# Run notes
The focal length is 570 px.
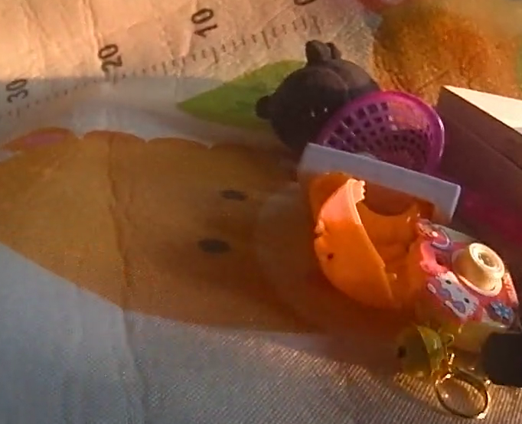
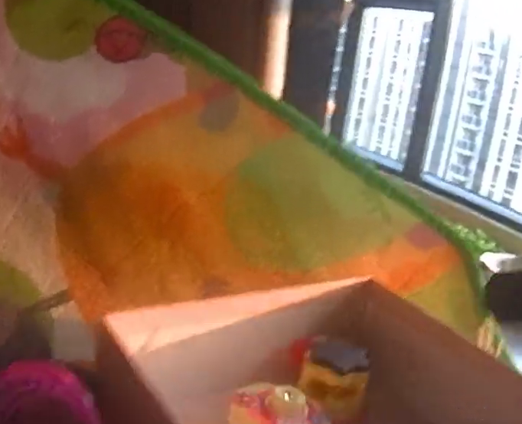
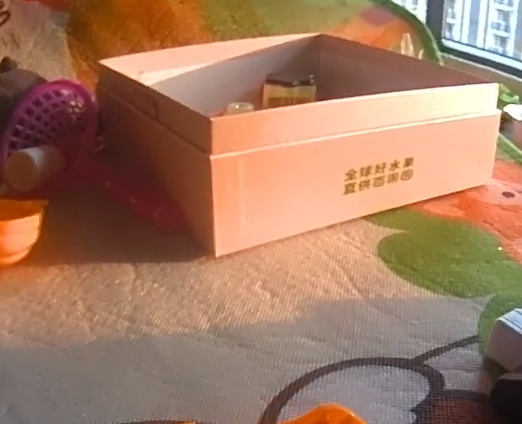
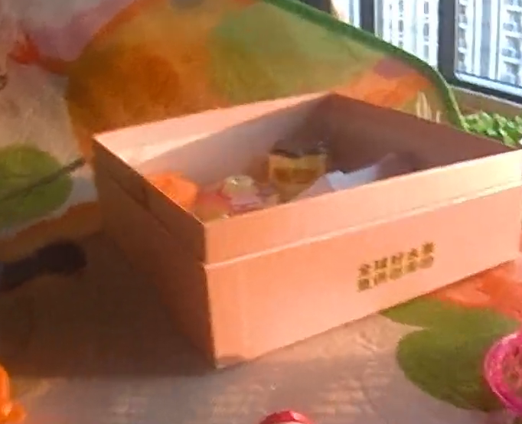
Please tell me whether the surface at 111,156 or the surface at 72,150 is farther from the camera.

the surface at 72,150

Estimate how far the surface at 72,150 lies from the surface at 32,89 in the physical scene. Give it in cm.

7.6 cm

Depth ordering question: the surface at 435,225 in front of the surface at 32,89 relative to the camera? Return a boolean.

true

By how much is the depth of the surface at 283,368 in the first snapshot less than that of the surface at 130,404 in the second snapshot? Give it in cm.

5.7 cm

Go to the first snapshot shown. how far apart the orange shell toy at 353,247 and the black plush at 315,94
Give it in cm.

16.1 cm

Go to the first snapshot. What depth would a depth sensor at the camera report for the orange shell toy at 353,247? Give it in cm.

21.2 cm

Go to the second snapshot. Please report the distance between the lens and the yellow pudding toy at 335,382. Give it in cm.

31.5 cm

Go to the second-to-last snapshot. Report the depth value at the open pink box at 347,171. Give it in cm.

28.5 cm

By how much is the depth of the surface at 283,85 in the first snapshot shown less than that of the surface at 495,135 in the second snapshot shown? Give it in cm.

217.0 cm

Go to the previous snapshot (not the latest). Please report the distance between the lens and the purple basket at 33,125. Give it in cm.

35.0 cm

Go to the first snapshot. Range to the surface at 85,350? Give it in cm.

18.2 cm

